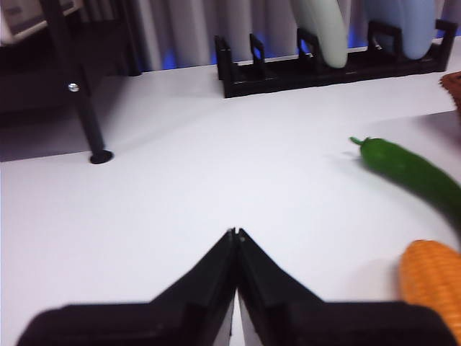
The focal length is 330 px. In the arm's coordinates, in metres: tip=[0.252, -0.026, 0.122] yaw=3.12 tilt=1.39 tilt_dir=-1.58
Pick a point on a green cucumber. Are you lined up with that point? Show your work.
Green cucumber: at (414, 174)
Spot straight below the gripper: below the picture
Gap right in the picture ≈ 0.161 m
Gap up in the picture ≈ 0.159 m
Picture right, in the arm's axes = (cos(yaw), sin(yaw)) = (cos(3.12), sin(3.12)) = (-1.000, 0.022)
Picture up, in the arm's axes = (-sin(yaw), cos(yaw)) = (-0.022, -1.000)
Move = gap right × picture right + gap up × picture up = 0.161 × (-1.000, 0.022) + 0.159 × (-0.022, -1.000) = (-0.164, -0.155) m
Goal = tip + move = (0.252, -0.026) + (-0.164, -0.155) = (0.088, -0.181) m
Length of the move = √((-0.164)² + (-0.155)²) = 0.226 m
Lined up (within 0.02 m)? 0.226 ≥ 0.02, so no
